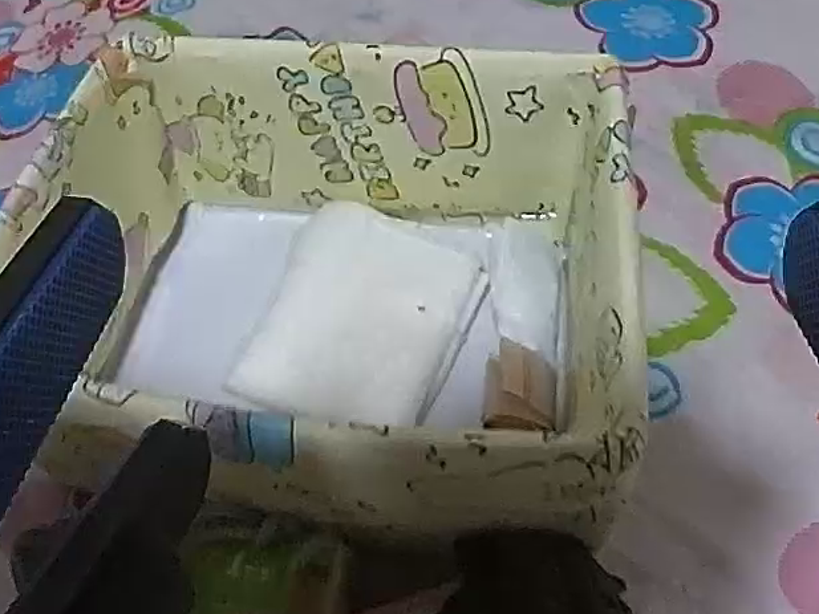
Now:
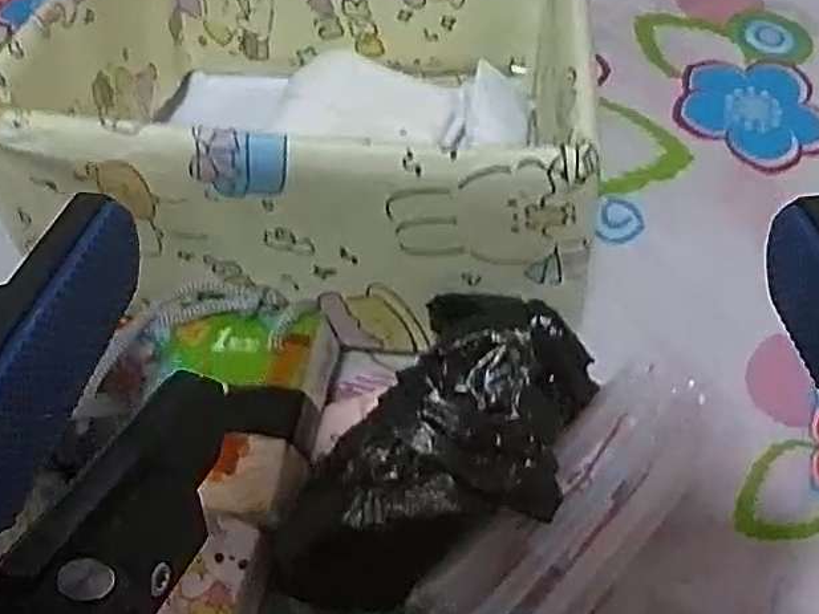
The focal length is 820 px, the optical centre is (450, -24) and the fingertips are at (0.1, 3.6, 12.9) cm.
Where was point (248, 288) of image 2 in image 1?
[260, 514]
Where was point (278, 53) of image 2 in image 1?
[281, 192]
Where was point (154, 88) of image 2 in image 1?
[146, 238]
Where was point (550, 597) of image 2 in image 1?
out of view
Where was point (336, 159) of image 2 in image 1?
[349, 448]
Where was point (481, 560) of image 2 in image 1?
out of view
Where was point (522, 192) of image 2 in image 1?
[558, 479]
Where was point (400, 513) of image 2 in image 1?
out of view
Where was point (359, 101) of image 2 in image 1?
[372, 271]
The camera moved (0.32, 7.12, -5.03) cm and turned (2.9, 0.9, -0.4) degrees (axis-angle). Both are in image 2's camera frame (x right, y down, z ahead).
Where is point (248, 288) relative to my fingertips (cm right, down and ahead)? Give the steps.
Same point in image 1: (260, 514)
Lens distortion: too large to triangulate
Depth by eye ≈ 24.5 cm
Right of the camera ≈ -6.5 cm
Down from the camera ≈ 10.1 cm
From the fingertips = (right, down, depth) - fingertips = (-6.5, 10.1, 24.5) - (0.1, 3.6, 12.9) = (-6.6, 6.5, 11.6) cm
Would the fingertips close on that exact spot? no
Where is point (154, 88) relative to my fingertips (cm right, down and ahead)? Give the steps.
Same point in image 1: (146, 238)
Lens distortion: too large to triangulate
Depth by eye ≈ 35.1 cm
Right of the camera ≈ -13.4 cm
Down from the camera ≈ 5.1 cm
From the fingertips = (right, down, depth) - fingertips = (-13.4, 5.1, 35.1) - (0.1, 3.6, 12.9) = (-13.5, 1.5, 22.2) cm
Would the fingertips close on that exact spot? no
